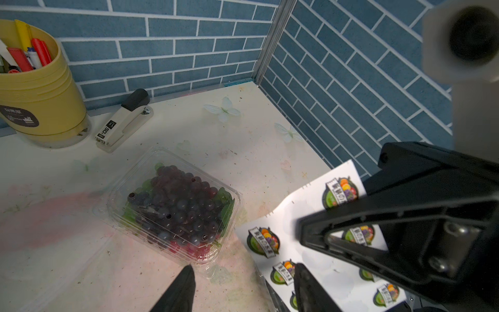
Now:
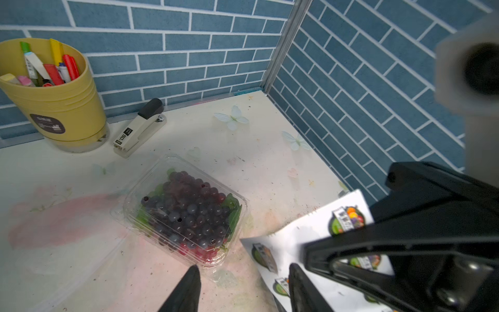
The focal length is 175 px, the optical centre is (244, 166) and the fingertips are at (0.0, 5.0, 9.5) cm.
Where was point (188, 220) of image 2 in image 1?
[178, 216]
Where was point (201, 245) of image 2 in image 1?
[193, 241]
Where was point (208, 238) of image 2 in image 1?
[200, 234]
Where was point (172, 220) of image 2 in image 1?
[161, 217]
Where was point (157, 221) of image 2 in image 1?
[145, 219]
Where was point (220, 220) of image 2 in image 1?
[212, 215]
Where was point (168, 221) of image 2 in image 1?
[157, 218]
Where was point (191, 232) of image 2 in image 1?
[182, 228]
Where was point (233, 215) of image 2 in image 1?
[225, 209]
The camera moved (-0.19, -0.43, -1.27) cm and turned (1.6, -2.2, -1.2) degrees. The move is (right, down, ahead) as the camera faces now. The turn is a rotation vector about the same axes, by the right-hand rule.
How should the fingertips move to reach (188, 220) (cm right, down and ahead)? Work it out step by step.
In image 1: (178, 216)
Lens distortion: small
With the camera's turn undone = (178, 216) rotated by (-1.6, 2.2, 1.2) degrees = (184, 219)
Parallax in x = 184 - 188 = -4 px, too small to triangulate
Depth ≈ 29.0 cm
Right of the camera ≈ -9.2 cm
Down from the camera ≈ 8.3 cm
Offset = (right, down, depth) - fingertips = (-9.2, 8.3, 29.0) - (0.0, 5.0, 9.5) = (-9.2, 3.3, 19.5) cm
Is that point where the fingertips would close? no
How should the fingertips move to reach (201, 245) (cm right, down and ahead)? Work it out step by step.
In image 1: (193, 241)
Lens distortion: small
With the camera's turn undone = (193, 241) rotated by (-1.6, 2.2, 1.2) degrees = (198, 245)
Parallax in x = 198 - 201 = -3 px, too small to triangulate
Depth ≈ 28.4 cm
Right of the camera ≈ -6.8 cm
Down from the camera ≈ 11.8 cm
Offset = (right, down, depth) - fingertips = (-6.8, 11.8, 28.4) - (0.0, 5.0, 9.5) = (-6.8, 6.8, 18.9) cm
Is that point where the fingertips would close? no
